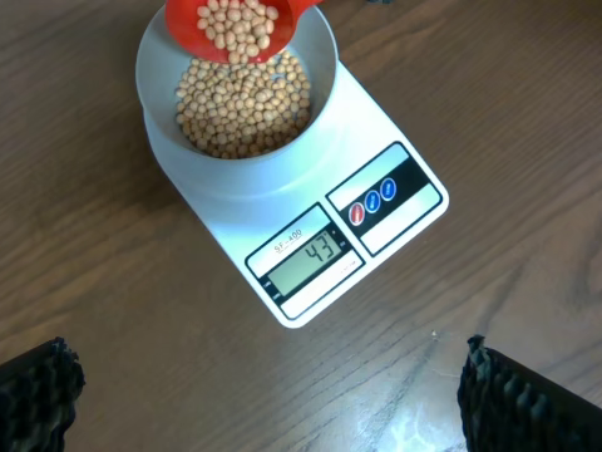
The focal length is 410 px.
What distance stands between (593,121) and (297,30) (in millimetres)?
240

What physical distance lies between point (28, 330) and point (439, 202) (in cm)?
31.7

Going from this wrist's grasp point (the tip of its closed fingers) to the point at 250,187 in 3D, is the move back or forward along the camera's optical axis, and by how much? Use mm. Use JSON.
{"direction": "forward", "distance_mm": 181}

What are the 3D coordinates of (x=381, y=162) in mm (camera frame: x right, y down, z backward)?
(57, -45, -295)

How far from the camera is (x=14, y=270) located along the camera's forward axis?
296 mm

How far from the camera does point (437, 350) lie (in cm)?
29.7

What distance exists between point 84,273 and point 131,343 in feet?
0.21

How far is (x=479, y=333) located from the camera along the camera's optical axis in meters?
0.30

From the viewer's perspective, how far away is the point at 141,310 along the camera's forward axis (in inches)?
11.59

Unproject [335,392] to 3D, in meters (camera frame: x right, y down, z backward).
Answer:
(0.024, 0.118, -0.291)

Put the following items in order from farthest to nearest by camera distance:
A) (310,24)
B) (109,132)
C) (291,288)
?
(109,132) → (291,288) → (310,24)

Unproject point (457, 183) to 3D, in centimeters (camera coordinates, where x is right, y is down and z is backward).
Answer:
(11.7, -3.2, -31.6)

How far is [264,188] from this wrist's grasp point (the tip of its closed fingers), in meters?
0.19

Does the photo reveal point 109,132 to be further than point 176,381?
Yes

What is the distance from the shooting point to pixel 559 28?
0.34 m

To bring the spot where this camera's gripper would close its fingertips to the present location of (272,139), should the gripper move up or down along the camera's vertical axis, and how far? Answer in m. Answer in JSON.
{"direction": "up", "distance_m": 0.090}

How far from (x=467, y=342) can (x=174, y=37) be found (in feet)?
0.90

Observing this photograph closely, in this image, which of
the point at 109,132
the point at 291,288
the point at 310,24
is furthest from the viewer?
the point at 109,132

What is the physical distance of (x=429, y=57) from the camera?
33.0 cm

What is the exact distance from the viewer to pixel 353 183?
292 millimetres

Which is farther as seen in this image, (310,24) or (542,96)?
(542,96)

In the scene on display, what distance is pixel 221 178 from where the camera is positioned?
266 millimetres

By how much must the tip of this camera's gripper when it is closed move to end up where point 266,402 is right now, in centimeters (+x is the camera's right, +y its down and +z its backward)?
(-1.7, 9.2, -19.3)

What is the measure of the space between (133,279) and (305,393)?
151 mm

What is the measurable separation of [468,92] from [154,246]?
0.888ft

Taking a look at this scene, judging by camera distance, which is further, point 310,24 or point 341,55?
point 341,55

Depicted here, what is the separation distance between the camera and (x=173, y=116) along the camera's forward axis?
0.26m
